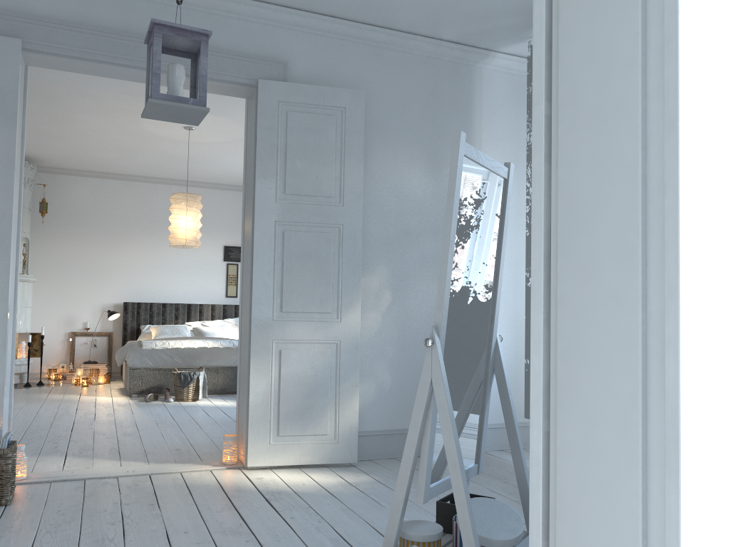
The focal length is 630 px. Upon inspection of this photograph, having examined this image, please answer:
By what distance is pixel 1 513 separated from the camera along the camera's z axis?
9.39 ft

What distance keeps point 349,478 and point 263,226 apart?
1.56 metres

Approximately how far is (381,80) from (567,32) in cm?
312

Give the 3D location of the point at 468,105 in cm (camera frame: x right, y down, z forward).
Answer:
(73, -128, 449)

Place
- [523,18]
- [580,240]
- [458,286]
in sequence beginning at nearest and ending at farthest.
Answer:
[580,240], [458,286], [523,18]

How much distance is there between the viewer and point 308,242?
12.7 feet

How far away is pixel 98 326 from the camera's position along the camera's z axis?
341 inches

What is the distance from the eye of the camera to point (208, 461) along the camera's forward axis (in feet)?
12.8

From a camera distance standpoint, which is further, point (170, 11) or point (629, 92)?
point (170, 11)

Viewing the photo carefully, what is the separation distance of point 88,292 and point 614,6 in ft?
28.2

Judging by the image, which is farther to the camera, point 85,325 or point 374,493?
point 85,325

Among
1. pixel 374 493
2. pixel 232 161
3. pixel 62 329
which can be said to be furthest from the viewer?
pixel 62 329

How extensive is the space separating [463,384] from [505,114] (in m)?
3.02

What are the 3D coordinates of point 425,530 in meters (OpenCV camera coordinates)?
(0.19, 0.77, 1.99)

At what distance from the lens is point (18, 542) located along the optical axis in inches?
98.5

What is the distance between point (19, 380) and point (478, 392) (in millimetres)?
7352

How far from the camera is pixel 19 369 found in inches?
302

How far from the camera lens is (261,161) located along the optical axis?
3.82 meters

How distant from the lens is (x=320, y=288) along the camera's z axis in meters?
3.87

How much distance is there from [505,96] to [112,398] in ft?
16.2

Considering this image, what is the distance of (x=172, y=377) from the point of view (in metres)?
6.89

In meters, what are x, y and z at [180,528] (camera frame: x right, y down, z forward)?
(-0.79, 1.04, 2.71)
